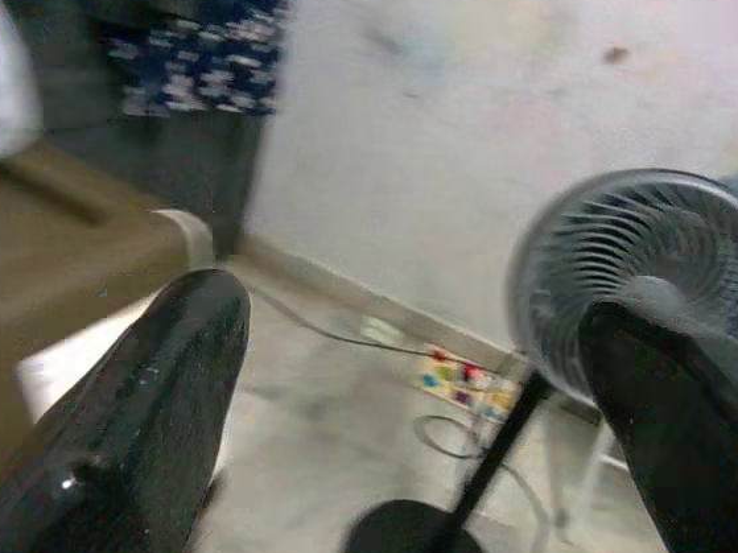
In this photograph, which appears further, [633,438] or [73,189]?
[73,189]

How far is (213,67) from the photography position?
992mm

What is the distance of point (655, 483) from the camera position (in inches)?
3.08

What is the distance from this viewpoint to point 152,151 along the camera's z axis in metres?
1.02

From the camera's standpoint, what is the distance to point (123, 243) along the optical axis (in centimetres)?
30.4

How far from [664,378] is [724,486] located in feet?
0.05

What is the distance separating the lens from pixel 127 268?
296 mm

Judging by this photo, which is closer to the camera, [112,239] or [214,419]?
[214,419]

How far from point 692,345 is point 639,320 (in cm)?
1.2

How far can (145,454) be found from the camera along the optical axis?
0.200 feet

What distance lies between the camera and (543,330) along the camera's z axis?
568mm

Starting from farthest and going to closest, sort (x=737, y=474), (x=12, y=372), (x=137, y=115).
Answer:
(x=137, y=115) → (x=12, y=372) → (x=737, y=474)

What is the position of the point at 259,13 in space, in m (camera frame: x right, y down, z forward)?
(-0.202, -0.486, 0.997)

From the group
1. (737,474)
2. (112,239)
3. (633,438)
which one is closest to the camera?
(737,474)

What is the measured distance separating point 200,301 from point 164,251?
256 mm

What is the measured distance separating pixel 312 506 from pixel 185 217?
2.496ft

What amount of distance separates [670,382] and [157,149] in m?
1.08

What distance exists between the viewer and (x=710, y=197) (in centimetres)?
50.4

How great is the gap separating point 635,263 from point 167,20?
0.77m

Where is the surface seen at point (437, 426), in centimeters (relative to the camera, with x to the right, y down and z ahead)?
(15.5, 34.1, 121.7)

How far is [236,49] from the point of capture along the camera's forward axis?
1.00 m

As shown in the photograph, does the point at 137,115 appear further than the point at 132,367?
Yes

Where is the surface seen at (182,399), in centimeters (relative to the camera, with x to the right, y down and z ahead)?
(-2.4, 1.6, 7.0)
